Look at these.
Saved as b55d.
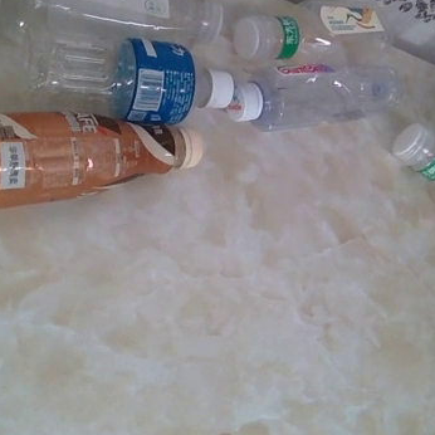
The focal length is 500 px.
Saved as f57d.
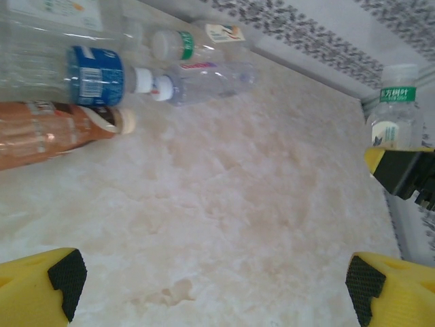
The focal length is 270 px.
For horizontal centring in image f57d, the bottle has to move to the right.
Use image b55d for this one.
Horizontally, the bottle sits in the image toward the right.
